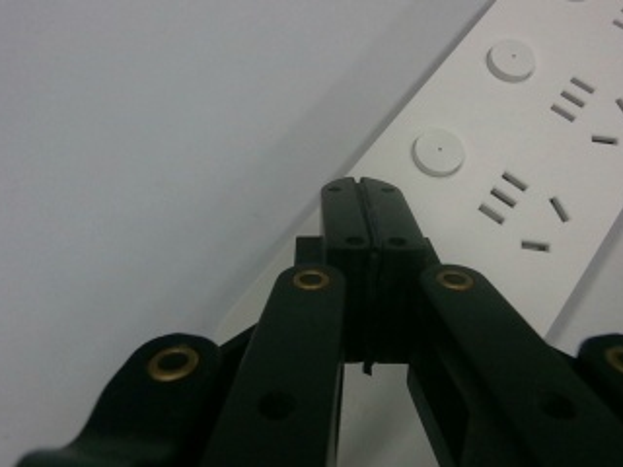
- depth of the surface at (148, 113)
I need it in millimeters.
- Its depth is about 163 mm.
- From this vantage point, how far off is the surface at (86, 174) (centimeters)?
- I'd estimate 15.6 cm.
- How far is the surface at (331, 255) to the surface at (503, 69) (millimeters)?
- That's roughly 90 mm.
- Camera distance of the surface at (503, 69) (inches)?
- Close to 5.0 in.
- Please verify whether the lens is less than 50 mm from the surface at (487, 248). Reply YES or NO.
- NO
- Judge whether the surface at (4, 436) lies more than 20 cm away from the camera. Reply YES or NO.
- NO
